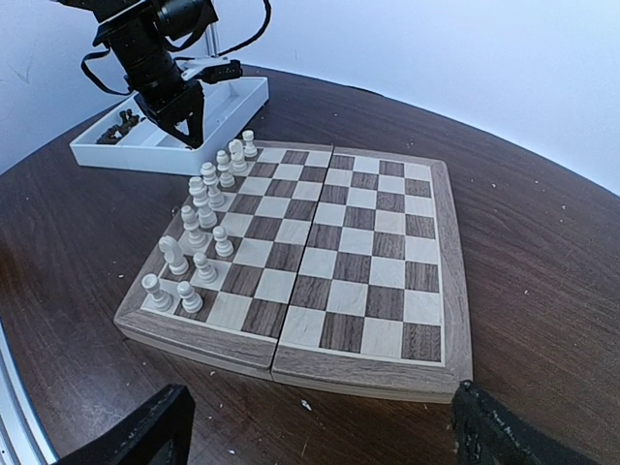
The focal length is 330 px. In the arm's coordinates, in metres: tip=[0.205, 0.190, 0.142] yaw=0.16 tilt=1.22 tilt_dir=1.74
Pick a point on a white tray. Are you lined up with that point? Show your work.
White tray: pixel (147, 149)
Spot straight below the gripper: (322, 455)
Offset right in the picture ~ -0.230 m
Offset up in the picture ~ 0.333 m
Picture right, in the arm's axes = (cos(yaw), sin(yaw)) = (cos(0.16), sin(0.16)) = (0.987, 0.159)
Picture up, in the arm's axes = (-sin(yaw), cos(yaw)) = (-0.159, 0.987)
Move = offset right * picture right + offset up * picture up = -0.230 * (0.987, 0.159) + 0.333 * (-0.159, 0.987) = (-0.280, 0.292) m
Goal = tip + move = (0.205, 0.190) + (-0.280, 0.292) = (-0.075, 0.482) m
Length of the move = sqrt((-0.280)**2 + 0.292**2) = 0.405 m
Lined up (within 0.02 m)? 0.405 >= 0.02, so no
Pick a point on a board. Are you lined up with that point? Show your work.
Board: pixel (339, 294)
Spot straight below the gripper: (322, 455)
Offset right in the picture ~ 0.015 m
Offset up in the picture ~ 0.119 m
Picture right, in the arm's axes = (cos(yaw), sin(yaw)) = (cos(0.16), sin(0.16)) = (0.987, 0.159)
Picture up, in the arm's axes = (-sin(yaw), cos(yaw)) = (-0.159, 0.987)
Move = offset right * picture right + offset up * picture up = 0.015 * (0.987, 0.159) + 0.119 * (-0.159, 0.987) = (-0.004, 0.120) m
Goal = tip + move = (0.205, 0.190) + (-0.004, 0.120) = (0.201, 0.310) m
Length of the move = sqrt((-0.004)**2 + 0.120**2) = 0.120 m
Lined up (within 0.02 m)? 0.120 >= 0.02, so no
